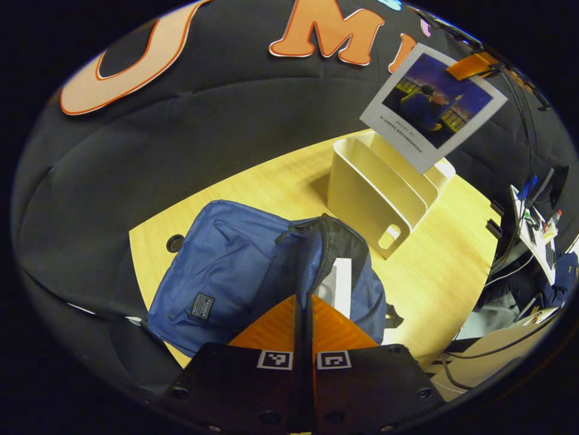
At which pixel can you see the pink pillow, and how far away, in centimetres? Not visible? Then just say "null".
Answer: null
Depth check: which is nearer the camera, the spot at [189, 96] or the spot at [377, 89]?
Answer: Depth-wise, of the spot at [189, 96] and the spot at [377, 89], the nearer is the spot at [189, 96].
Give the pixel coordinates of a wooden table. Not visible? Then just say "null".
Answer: [443, 266]
